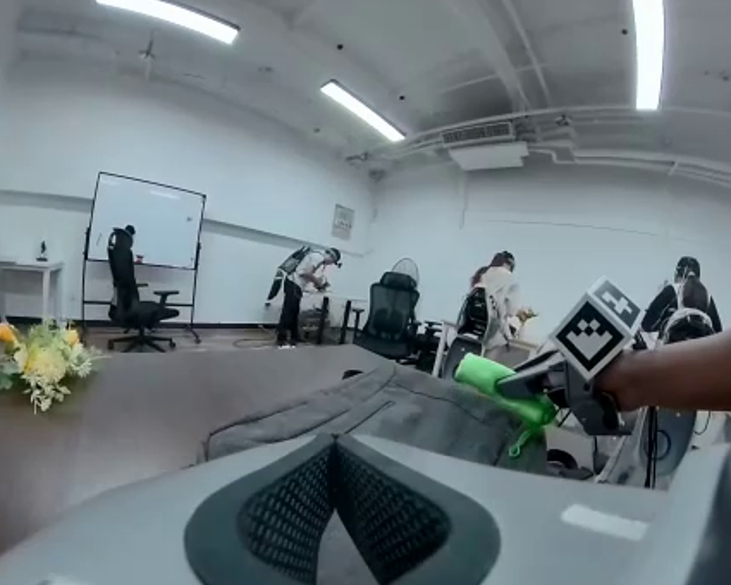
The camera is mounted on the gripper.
how far away is the backpack at pixel (413, 405) from the camera in this shot
Report lengths in feet. Format: JSON -> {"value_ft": 1.3}
Depth check: which is nearer the camera, the point at (387, 195) or the point at (516, 138)? Format: JSON -> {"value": "point at (516, 138)"}
Report the depth value at the point at (535, 322). Report lengths in feet. Format: JSON -> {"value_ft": 9.6}
Is the distance from the camera to the point at (374, 396) greater than the distance to the point at (195, 104)? Format: JSON -> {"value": false}
